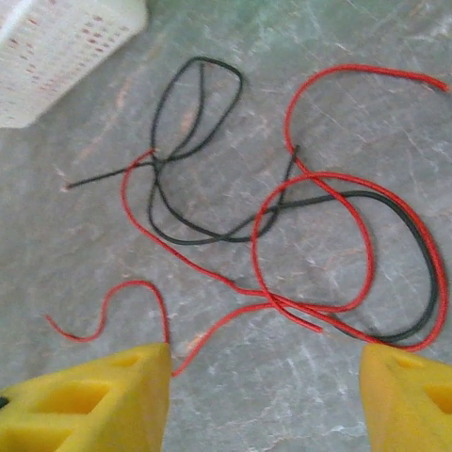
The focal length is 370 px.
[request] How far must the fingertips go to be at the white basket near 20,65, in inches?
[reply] 15.7
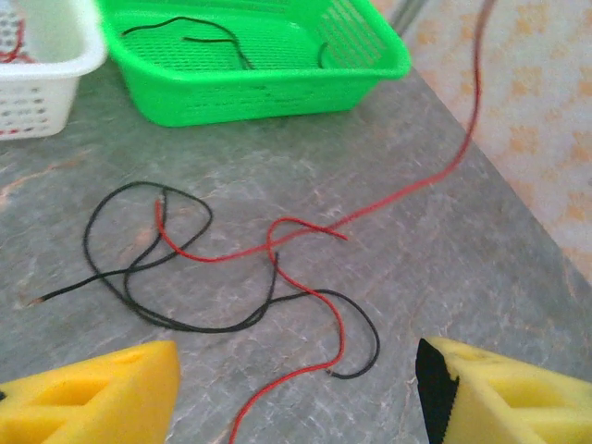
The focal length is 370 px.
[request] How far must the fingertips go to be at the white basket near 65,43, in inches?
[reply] 13.8
